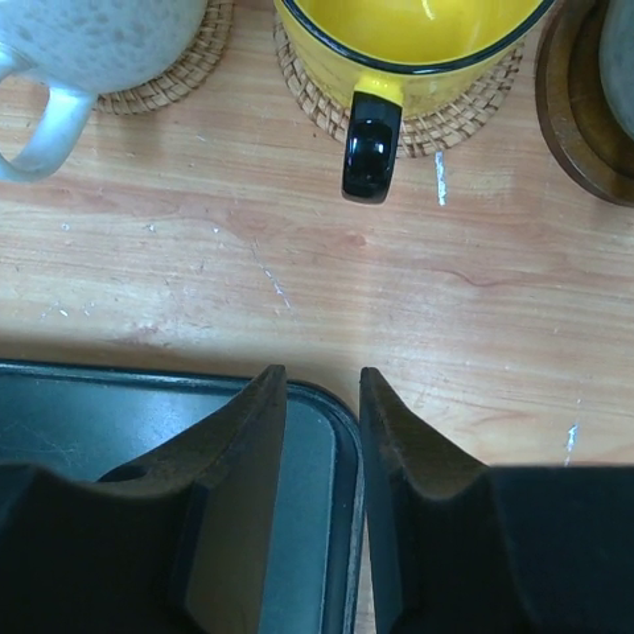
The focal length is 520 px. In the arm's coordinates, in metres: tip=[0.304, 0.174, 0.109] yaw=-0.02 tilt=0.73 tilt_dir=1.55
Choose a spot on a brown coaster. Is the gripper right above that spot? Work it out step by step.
Brown coaster: at (431, 132)
Spot straight below the gripper: (328, 328)
Error right in the picture ≈ 0.044 m
Error up in the picture ≈ 0.087 m
Picture right, in the arm's axes = (cos(yaw), sin(yaw)) = (cos(-0.02), sin(-0.02)) = (1.000, -0.020)
Picture up, in the arm's axes = (-sin(yaw), cos(yaw)) = (0.020, 1.000)
Move = error right × picture right + error up × picture up = 0.044 × (1.000, -0.020) + 0.087 × (0.020, 1.000) = (0.046, 0.086) m
Goal = tip + move = (0.304, 0.174) + (0.046, 0.086) = (0.350, 0.260) m
Length of the move = √(0.046² + 0.086²) = 0.098 m
Lined up (within 0.02 m)? 0.098 ≥ 0.02, so no
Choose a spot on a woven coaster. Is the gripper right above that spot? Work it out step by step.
Woven coaster: at (190, 71)
Spot straight below the gripper: (328, 328)
Error right in the picture ≈ -0.058 m
Error up in the picture ≈ 0.111 m
Picture right, in the arm's axes = (cos(yaw), sin(yaw)) = (cos(-0.02), sin(-0.02)) = (1.000, -0.020)
Picture up, in the arm's axes = (-sin(yaw), cos(yaw)) = (0.020, 1.000)
Move = error right × picture right + error up × picture up = -0.058 × (1.000, -0.020) + 0.111 × (0.020, 1.000) = (-0.056, 0.112) m
Goal = tip + move = (0.304, 0.174) + (-0.056, 0.112) = (0.248, 0.286) m
Length of the move = √((-0.056)² + 0.112²) = 0.125 m
Lined up (within 0.02 m)? 0.125 ≥ 0.02, so no
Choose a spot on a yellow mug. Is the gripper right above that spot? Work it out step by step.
Yellow mug: at (383, 62)
Spot straight below the gripper: (328, 328)
Error right in the picture ≈ 0.016 m
Error up in the picture ≈ 0.087 m
Picture right, in the arm's axes = (cos(yaw), sin(yaw)) = (cos(-0.02), sin(-0.02)) = (1.000, -0.020)
Picture up, in the arm's axes = (-sin(yaw), cos(yaw)) = (0.020, 1.000)
Move = error right × picture right + error up × picture up = 0.016 × (1.000, -0.020) + 0.087 × (0.020, 1.000) = (0.018, 0.087) m
Goal = tip + move = (0.304, 0.174) + (0.018, 0.087) = (0.322, 0.261) m
Length of the move = √(0.018² + 0.087²) = 0.089 m
Lined up (within 0.02 m)? 0.089 ≥ 0.02, so no
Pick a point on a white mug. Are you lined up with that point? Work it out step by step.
White mug: at (87, 49)
Spot straight below the gripper: (328, 328)
Error right in the picture ≈ -0.073 m
Error up in the picture ≈ 0.098 m
Picture right, in the arm's axes = (cos(yaw), sin(yaw)) = (cos(-0.02), sin(-0.02)) = (1.000, -0.020)
Picture up, in the arm's axes = (-sin(yaw), cos(yaw)) = (0.020, 1.000)
Move = error right × picture right + error up × picture up = -0.073 × (1.000, -0.020) + 0.098 × (0.020, 1.000) = (-0.071, 0.099) m
Goal = tip + move = (0.304, 0.174) + (-0.071, 0.099) = (0.233, 0.273) m
Length of the move = √((-0.071)² + 0.099²) = 0.122 m
Lined up (within 0.02 m)? 0.122 ≥ 0.02, so no
